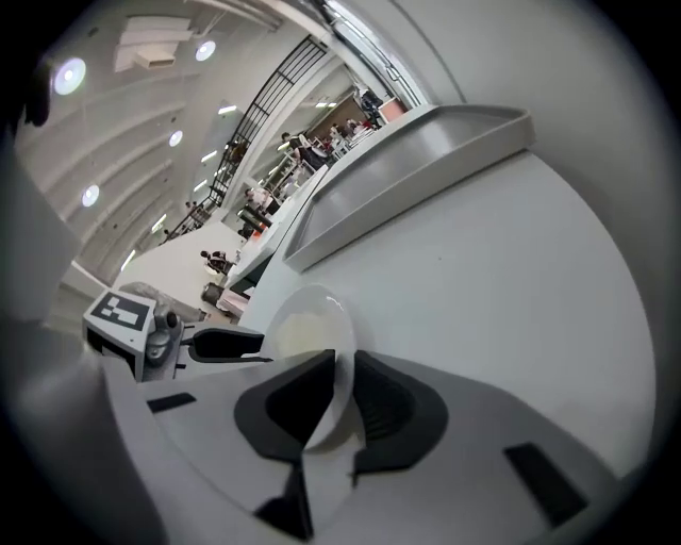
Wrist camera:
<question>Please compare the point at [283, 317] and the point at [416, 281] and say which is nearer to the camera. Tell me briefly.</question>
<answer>The point at [416, 281] is closer.</answer>
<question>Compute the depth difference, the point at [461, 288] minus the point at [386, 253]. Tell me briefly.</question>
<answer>Approximately -5.9 cm.</answer>
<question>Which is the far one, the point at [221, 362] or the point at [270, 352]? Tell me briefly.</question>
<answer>The point at [270, 352] lies farther out.</answer>
